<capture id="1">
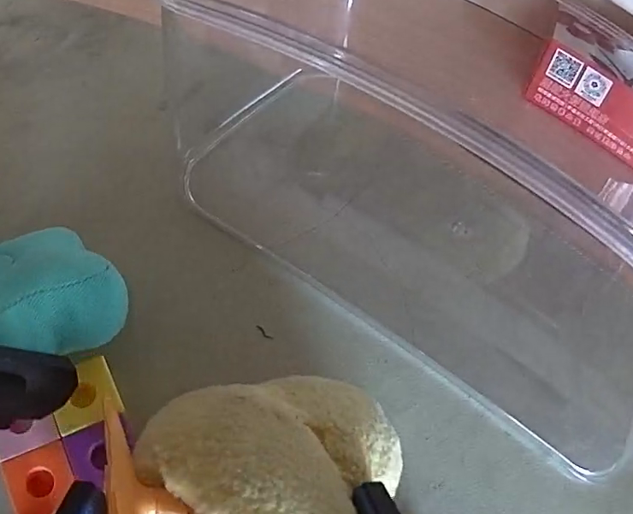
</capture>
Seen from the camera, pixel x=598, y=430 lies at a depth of 18.0 cm.
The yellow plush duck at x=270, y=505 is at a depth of 8.8 cm.
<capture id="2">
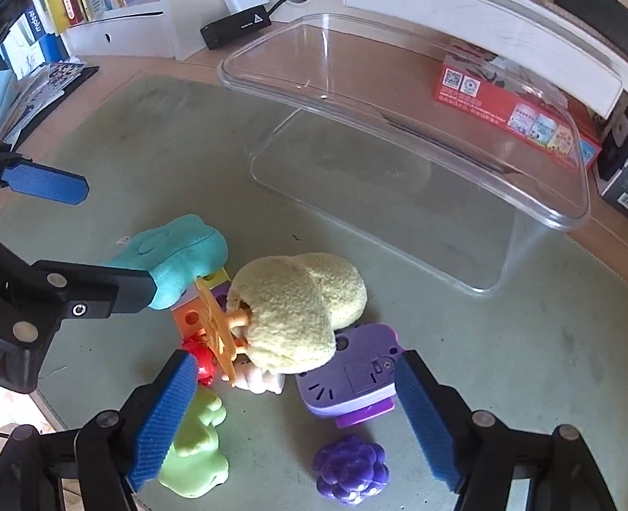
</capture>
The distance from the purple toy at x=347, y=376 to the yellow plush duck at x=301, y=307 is 4.5 cm.
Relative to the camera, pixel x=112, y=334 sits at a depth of 18.2 cm.
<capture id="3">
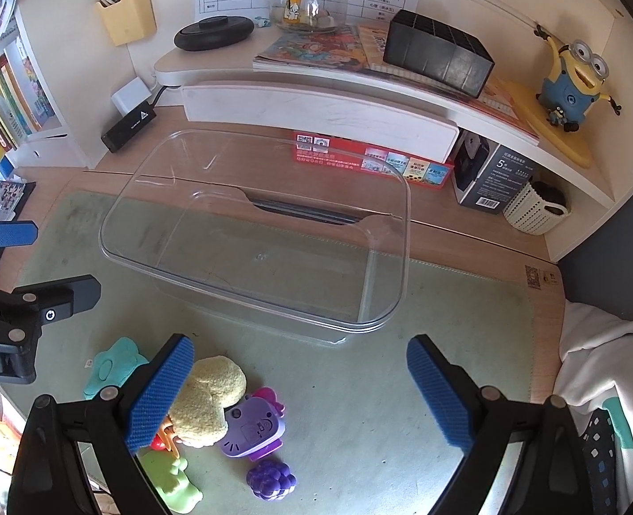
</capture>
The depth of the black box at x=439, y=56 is 15.5 cm.
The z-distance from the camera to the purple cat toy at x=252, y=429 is 17.4 cm.
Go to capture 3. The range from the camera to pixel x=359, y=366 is 23.2 cm.
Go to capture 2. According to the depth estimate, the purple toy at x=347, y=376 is 14.9 cm from the camera.
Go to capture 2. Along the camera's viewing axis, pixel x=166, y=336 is 18.4 cm out.
